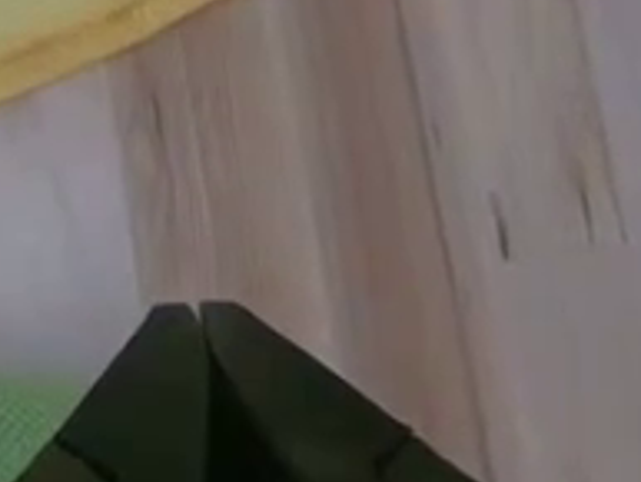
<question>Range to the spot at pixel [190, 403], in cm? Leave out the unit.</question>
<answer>8</answer>
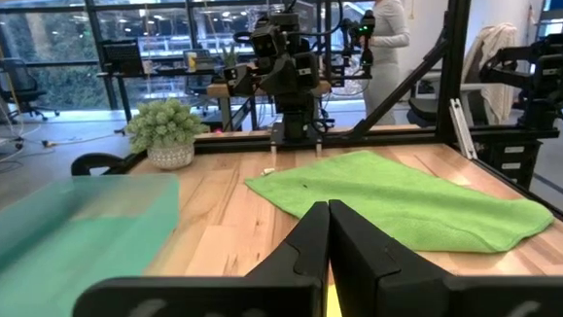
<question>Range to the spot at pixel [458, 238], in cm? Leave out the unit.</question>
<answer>37</answer>
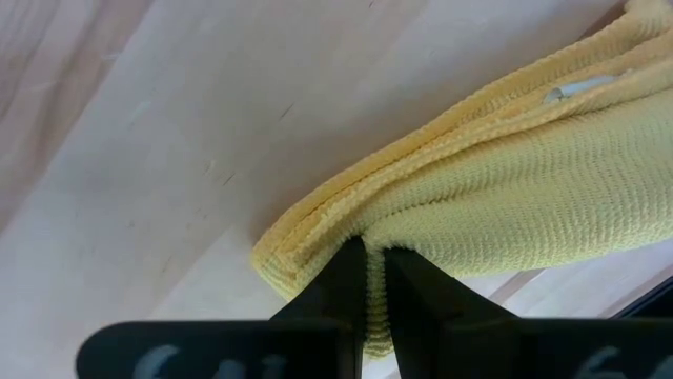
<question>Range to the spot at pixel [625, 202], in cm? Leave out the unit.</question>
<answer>10</answer>
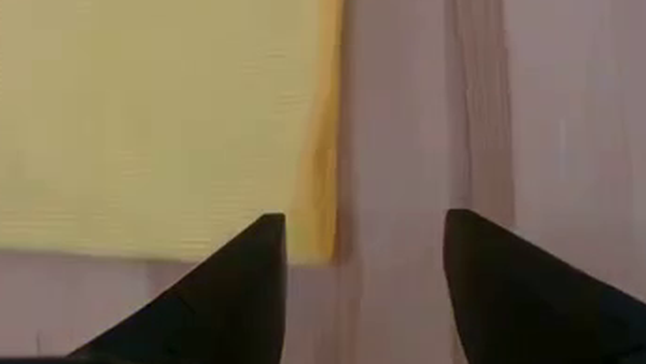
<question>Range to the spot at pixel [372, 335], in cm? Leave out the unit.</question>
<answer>17</answer>
